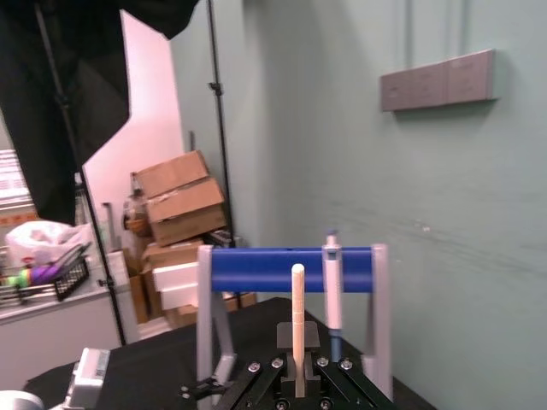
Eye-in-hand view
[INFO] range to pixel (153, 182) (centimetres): 178
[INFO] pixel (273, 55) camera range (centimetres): 129
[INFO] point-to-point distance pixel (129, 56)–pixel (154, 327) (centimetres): 191
